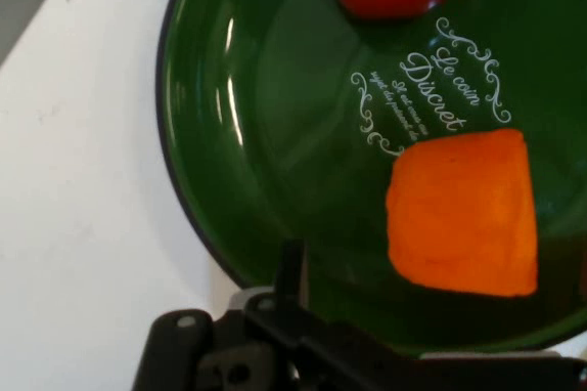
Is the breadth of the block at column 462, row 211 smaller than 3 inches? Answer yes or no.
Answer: Yes
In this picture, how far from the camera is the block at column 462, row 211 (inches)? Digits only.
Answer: 8.2
